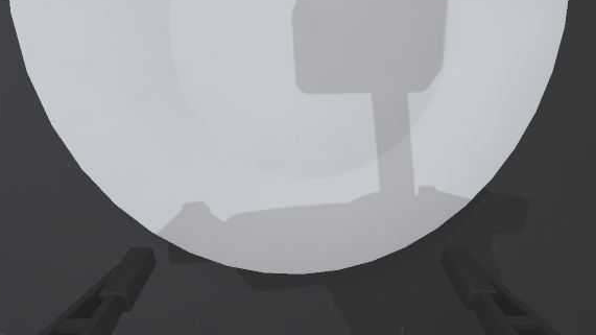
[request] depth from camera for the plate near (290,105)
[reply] 14.7 centimeters.
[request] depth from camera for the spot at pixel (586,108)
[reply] 18.1 centimeters.
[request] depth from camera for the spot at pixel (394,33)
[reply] 14.5 centimeters.
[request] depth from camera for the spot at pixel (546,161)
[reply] 18.8 centimeters.
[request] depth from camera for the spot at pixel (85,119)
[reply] 12.4 centimeters.
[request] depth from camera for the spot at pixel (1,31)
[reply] 12.3 centimeters.
